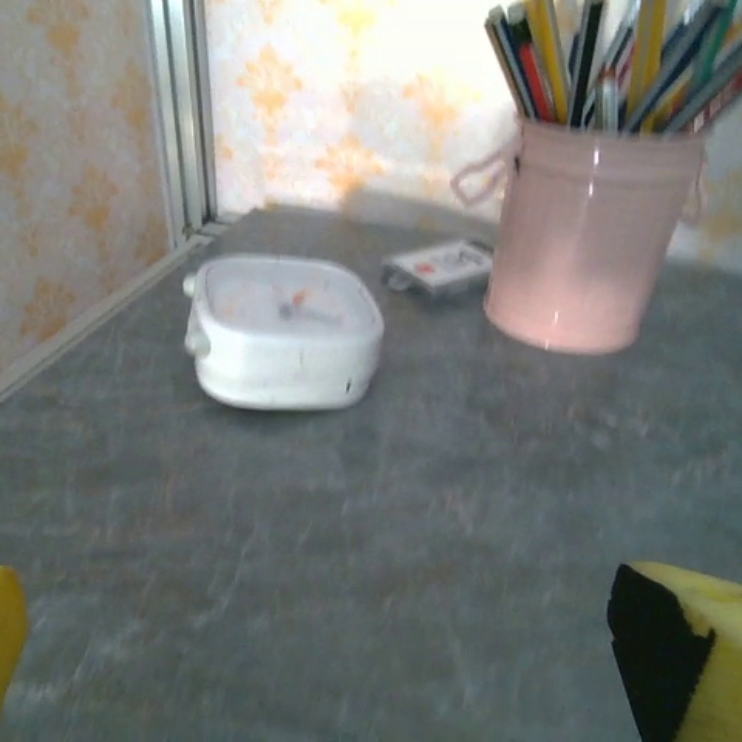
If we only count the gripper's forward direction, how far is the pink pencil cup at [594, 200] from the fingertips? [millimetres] around 235 mm
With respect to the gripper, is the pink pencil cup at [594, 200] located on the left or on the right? right
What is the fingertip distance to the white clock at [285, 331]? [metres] around 0.189 m
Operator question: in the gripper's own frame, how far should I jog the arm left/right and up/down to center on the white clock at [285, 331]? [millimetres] left 11 mm; down 31 mm
